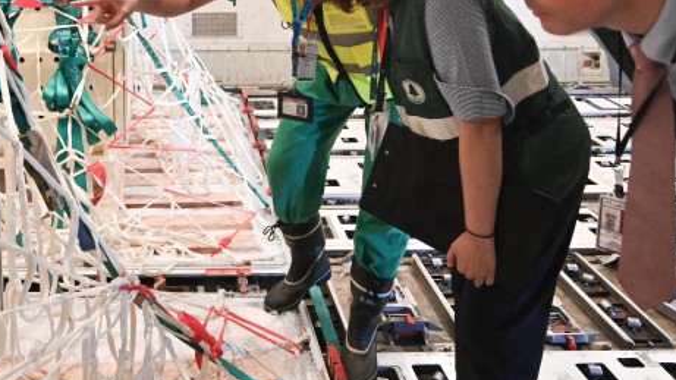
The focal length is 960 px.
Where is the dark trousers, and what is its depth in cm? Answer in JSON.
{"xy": [503, 364], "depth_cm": 185.4}
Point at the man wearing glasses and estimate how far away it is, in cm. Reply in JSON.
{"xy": [313, 87], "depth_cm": 264.0}
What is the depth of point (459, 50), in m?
1.767
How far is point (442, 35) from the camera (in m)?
1.777
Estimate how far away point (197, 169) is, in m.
3.792
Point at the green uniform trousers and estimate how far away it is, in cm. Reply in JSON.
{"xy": [311, 172], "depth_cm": 273.7}
